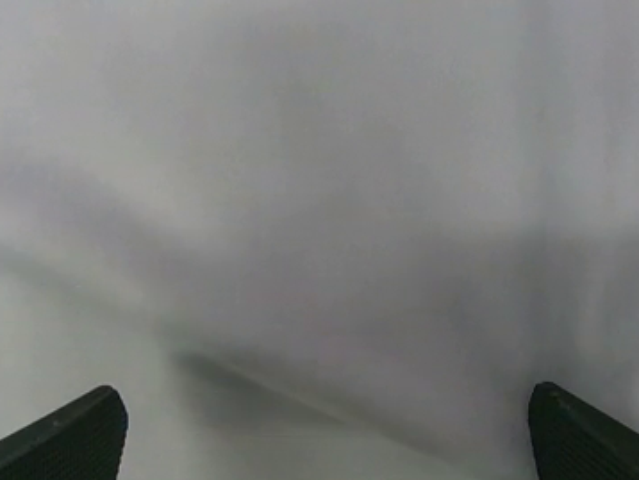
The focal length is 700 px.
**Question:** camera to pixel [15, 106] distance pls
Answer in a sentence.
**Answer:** The distance between the lens and pixel [15, 106] is 0.161 metres.

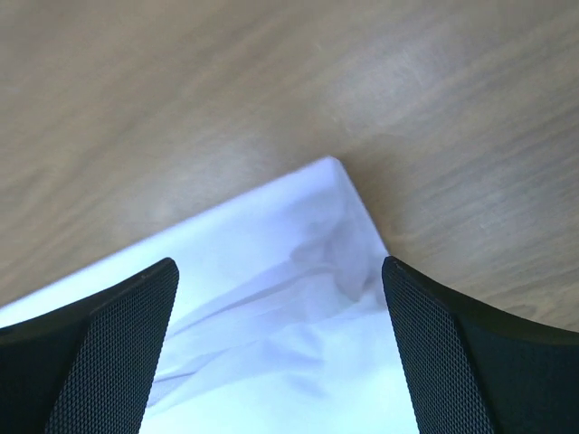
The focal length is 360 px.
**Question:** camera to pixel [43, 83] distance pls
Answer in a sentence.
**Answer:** The distance between the lens and pixel [43, 83] is 0.218 metres.

